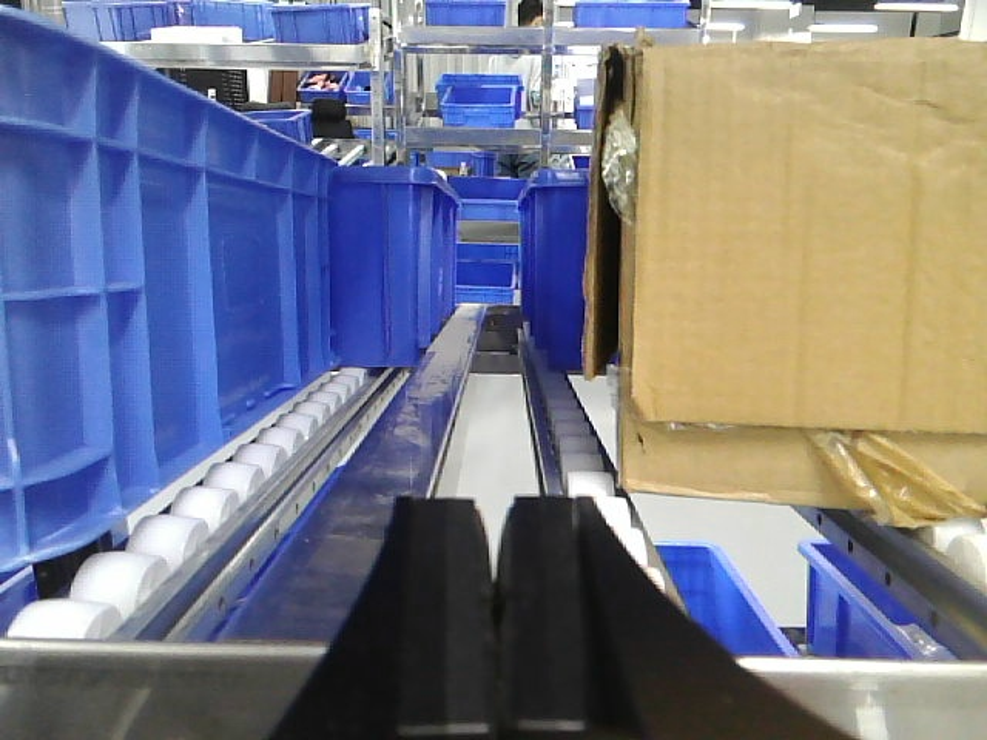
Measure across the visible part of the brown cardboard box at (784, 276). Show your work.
Physical size: about 20.2 cm
Opposite edges: (783, 502), (786, 43)
Apparent size = sqrt((786 - 783)^2 + (502 - 43)^2) = 459 px
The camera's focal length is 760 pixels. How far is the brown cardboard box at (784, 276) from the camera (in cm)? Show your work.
Depth = focal length * physical size / apparent size = 760 * 20.2 / 459 = 33.4 cm
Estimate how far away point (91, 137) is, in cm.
26.8
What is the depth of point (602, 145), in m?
0.360
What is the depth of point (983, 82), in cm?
31.7
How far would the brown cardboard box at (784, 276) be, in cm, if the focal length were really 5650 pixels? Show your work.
Depth = focal length * physical size / apparent size = 5650 * 20.2 / 459 = 248.6 cm
